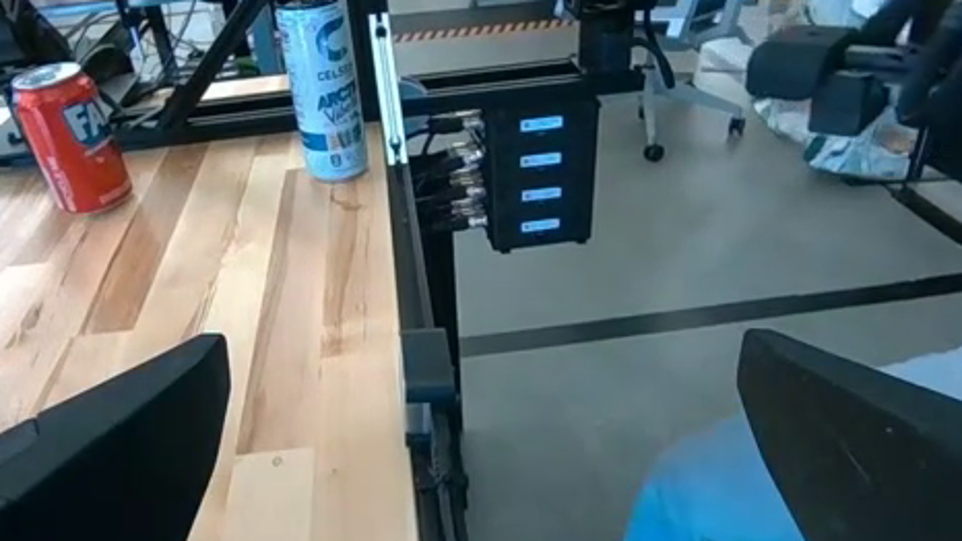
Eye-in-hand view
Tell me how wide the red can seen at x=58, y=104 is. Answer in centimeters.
Roughly 6.5 cm
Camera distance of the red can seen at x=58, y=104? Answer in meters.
Roughly 0.546 m
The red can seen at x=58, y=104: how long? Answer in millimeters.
Roughly 127 mm
